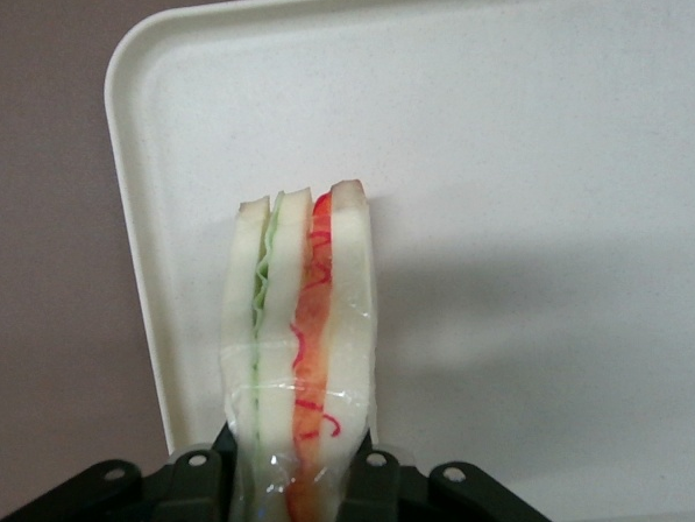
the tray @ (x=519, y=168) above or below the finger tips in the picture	above
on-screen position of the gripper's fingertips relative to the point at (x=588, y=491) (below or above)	above
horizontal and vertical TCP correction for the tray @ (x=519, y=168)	0.09 metres to the right; 0.09 metres up
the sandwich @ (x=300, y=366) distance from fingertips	0.05 metres
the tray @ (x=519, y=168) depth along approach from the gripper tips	0.05 metres
